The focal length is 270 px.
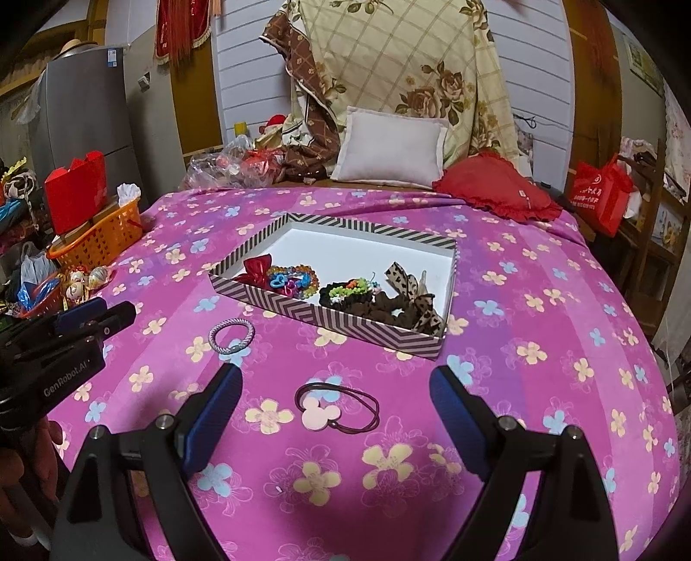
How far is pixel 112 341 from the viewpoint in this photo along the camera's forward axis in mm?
304

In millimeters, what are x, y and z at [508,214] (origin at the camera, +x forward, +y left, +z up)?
(551, -452, 208)

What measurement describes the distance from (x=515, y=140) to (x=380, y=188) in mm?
584

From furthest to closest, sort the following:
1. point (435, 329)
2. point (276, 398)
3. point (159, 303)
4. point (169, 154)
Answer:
1. point (169, 154)
2. point (159, 303)
3. point (435, 329)
4. point (276, 398)

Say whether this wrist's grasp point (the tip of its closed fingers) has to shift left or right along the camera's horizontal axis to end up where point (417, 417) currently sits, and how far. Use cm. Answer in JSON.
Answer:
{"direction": "right", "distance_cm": 7.6}

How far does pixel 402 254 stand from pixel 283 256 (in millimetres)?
202

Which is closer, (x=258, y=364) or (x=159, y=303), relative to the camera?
(x=258, y=364)

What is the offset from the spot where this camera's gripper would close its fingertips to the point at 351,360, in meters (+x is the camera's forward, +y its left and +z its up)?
(0.147, -0.018, -0.033)

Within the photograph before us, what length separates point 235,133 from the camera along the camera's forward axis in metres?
1.132

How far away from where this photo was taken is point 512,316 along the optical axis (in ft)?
0.994

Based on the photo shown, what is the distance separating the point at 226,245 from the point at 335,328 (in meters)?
0.325

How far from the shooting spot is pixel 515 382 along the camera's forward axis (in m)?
0.227

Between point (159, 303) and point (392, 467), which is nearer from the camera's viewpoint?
point (392, 467)

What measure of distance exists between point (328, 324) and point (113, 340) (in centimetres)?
34.5

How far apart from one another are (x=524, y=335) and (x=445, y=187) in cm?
60.2

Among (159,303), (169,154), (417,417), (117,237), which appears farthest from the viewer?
(169,154)

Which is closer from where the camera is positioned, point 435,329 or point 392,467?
point 392,467

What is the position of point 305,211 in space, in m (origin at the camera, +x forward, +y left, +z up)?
(0.602, 0.065, 0.198)

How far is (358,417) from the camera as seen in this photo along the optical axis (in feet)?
0.734

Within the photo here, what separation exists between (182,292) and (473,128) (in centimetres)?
107.3

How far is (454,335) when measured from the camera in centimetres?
28.9

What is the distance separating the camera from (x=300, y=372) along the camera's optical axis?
266mm

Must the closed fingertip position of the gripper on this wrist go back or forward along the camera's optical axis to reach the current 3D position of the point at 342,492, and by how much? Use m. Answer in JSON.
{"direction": "forward", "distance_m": 0.039}

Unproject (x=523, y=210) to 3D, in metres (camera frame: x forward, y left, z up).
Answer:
(0.541, -0.502, 0.224)

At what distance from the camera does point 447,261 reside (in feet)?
1.326

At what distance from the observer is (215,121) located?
1094 millimetres

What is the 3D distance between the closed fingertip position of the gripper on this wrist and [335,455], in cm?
12.0
